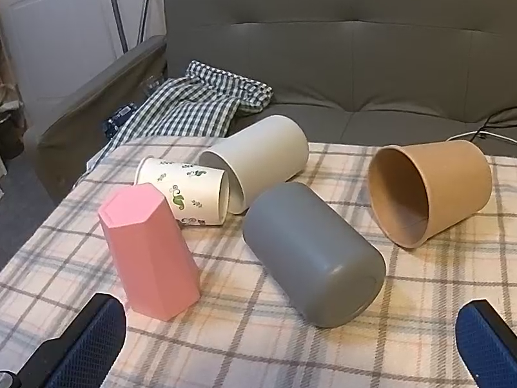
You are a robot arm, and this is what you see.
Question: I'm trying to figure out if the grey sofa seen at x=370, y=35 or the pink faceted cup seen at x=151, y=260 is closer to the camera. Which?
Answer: the pink faceted cup

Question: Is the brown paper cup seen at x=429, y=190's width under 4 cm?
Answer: no

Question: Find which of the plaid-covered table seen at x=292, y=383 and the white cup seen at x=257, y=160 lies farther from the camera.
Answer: the white cup

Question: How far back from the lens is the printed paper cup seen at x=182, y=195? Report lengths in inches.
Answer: 13.8 in

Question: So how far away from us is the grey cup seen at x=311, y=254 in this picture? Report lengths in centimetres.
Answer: 26.2 cm

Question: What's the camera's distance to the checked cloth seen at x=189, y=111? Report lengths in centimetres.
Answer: 92.4 cm

